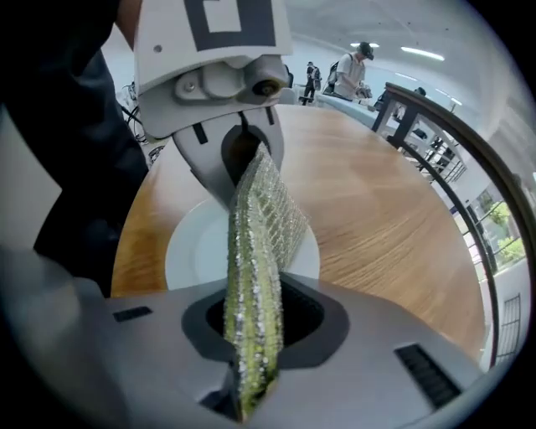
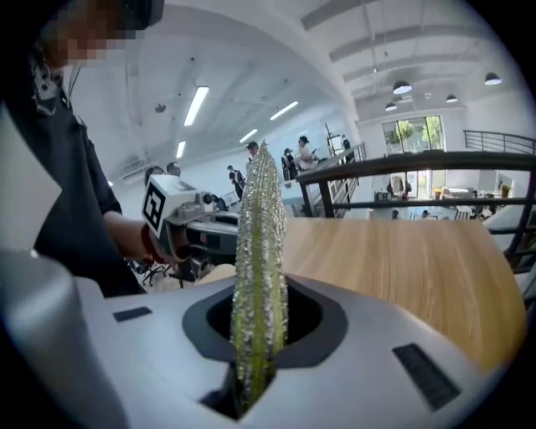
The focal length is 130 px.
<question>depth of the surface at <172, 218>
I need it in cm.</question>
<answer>Approximately 14.0 centimetres</answer>
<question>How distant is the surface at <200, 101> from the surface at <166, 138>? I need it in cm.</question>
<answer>Approximately 302.2 centimetres</answer>
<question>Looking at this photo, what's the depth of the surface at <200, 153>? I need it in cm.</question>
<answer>Approximately 500.9 centimetres</answer>
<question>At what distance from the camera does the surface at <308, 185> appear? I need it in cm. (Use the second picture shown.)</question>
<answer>Approximately 86.5 centimetres</answer>
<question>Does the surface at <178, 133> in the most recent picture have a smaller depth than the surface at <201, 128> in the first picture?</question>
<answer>No</answer>
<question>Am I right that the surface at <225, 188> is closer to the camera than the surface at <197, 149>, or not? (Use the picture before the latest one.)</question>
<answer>No</answer>
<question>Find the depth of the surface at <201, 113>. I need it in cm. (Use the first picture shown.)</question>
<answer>Approximately 6.7 centimetres</answer>
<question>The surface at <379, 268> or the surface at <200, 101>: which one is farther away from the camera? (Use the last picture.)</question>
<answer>The surface at <200, 101></answer>
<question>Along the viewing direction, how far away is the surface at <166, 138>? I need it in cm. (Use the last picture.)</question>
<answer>Approximately 350.7 centimetres</answer>
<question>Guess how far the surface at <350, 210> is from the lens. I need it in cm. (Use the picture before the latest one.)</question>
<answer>Approximately 16.9 centimetres</answer>
